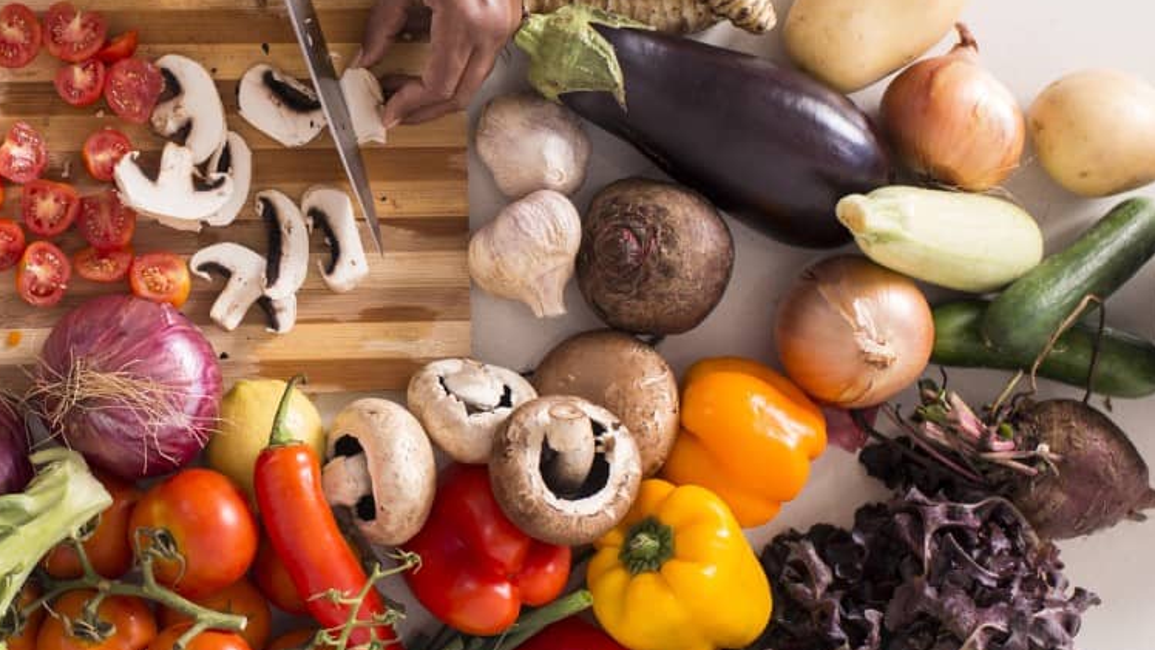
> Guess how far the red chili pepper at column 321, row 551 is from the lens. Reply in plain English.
About 92 cm from the camera.
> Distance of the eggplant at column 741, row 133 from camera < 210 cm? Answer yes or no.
yes
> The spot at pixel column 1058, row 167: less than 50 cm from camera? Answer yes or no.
no
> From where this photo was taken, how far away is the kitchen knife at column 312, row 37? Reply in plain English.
Estimated at 93 cm.
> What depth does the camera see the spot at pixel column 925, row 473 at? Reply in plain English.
About 98 cm.
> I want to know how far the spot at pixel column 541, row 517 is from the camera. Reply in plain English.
I'd estimate 92 cm.
